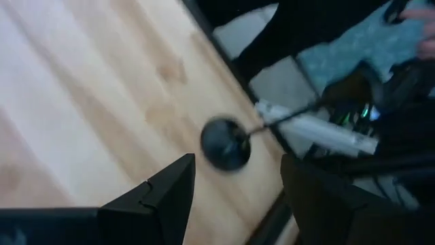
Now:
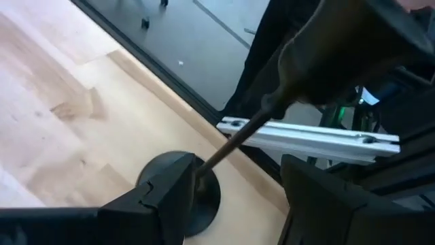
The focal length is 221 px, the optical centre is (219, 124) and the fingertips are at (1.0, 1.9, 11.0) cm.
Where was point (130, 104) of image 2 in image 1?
[201, 77]
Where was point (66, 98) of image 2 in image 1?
[165, 63]
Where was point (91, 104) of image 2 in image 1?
[178, 71]
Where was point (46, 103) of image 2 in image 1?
[154, 64]
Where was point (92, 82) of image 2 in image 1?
[180, 55]
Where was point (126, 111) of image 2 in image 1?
[198, 80]
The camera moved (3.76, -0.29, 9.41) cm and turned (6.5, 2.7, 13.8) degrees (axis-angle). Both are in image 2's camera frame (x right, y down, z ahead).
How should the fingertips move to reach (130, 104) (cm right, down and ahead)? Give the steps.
Match in image 1: (201, 77)
Lens distortion: small
Without the rotation = (201, 77) rotated by (-6.5, -2.7, -13.8) degrees = (183, 109)
Disparity in x = 183 − 130 = 53 px
Pixels from centre = 183 − 219 = -36 px
Depth = (focal length × move right − pixels from centre × move ahead) / disparity = (221 × 3.76 − (-36) × 9.41) / 53 = (830.96 − (-338.76)) / 53 = 1169.72 / 53 = 22.1 cm
Right of the camera = (x − centre x) × depth / focal length = (130 − 219) × 22.1 / 221 = -8.9 cm
Down from the camera = (y − centre y) × depth / focal length = (104 − 124) × 22.1 / 221 = -2.0 cm
From the fingertips = (right, down, depth) − fingertips = (-8.9, -2.0, 22.1) − (1.0, 1.9, 11.0) = (-9.9, -3.9, 11.1) cm
Between the fingers? no
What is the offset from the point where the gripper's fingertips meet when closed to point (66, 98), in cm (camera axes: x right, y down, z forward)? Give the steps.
Match in image 1: (165, 63)
Lens distortion: small
Without the rotation = (165, 63) rotated by (-6.5, -2.7, -13.8) degrees = (145, 104)
Disparity in x = 145 − 66 = 79 px
Pixels from centre = 145 − 219 = -74 px
Depth = (focal length × move right − pixels from centre × move ahead) / disparity = (221 × 3.76 − (-74) × 9.41) / 79 = (830.96 − (-696.34)) / 79 = 1527.3 / 79 = 19.3 cm
Right of the camera ≈ -13.5 cm
Down from the camera ≈ -2.3 cm
From the fingertips = (right, down, depth) − fingertips = (-13.5, -2.3, 19.3) − (1.0, 1.9, 11.0) = (-14.5, -4.2, 8.3) cm
Between the fingers? no
